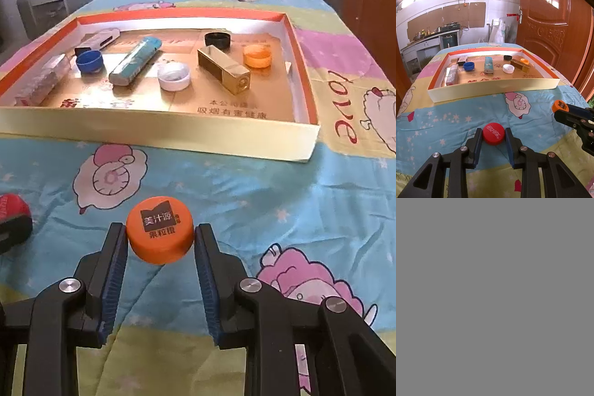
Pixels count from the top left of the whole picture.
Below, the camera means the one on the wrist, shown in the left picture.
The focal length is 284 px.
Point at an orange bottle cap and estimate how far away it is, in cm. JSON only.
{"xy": [160, 235], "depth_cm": 11.5}
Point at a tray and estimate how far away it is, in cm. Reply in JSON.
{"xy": [150, 131], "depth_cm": 19.5}
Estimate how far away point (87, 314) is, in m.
0.072
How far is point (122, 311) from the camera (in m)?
0.127
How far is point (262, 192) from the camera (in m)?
0.166
